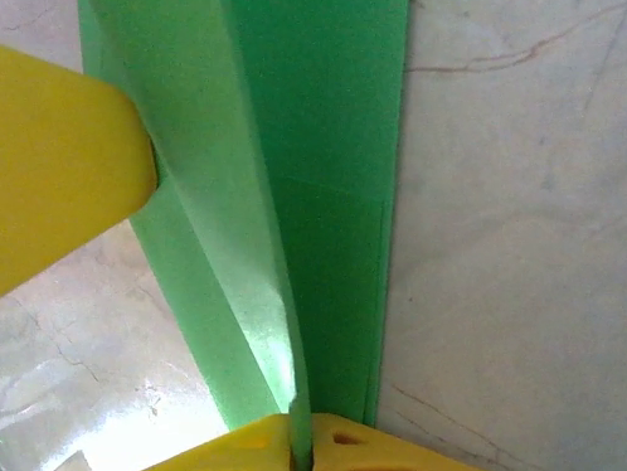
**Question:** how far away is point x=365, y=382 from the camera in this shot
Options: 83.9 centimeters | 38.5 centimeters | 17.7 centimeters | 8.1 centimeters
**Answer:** 8.1 centimeters

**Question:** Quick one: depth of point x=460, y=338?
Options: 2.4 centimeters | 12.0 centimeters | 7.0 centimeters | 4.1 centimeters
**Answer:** 7.0 centimeters

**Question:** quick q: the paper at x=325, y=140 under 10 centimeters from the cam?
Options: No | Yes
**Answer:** Yes

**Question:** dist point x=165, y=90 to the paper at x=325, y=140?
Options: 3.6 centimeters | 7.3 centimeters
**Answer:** 3.6 centimeters

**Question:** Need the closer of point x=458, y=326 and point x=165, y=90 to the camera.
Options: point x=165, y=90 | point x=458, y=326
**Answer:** point x=458, y=326

